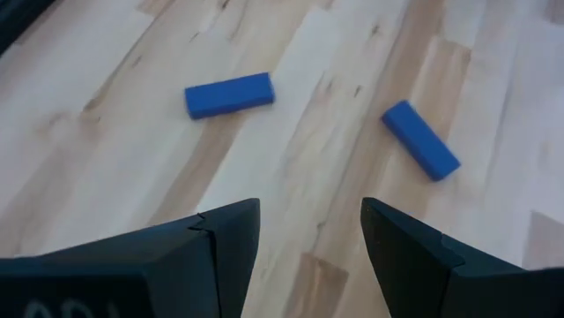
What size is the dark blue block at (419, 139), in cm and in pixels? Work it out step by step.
Real span ~ 7.4 cm
Opposite edges: (392, 107), (448, 173)
Span in the image = sqrt((448 - 392)**2 + (173 - 107)**2) = 87 px
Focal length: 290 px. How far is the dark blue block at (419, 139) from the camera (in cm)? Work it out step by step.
Distance from the camera = focal length * real span / span in the image = 290 * 7.4 / 87 = 24.7 cm
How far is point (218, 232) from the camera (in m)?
0.074
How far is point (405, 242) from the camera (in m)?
0.073
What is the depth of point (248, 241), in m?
0.086
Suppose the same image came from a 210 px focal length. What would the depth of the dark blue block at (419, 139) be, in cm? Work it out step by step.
Distance from the camera = focal length * real span / span in the image = 210 * 7.4 / 87 = 17.9 cm
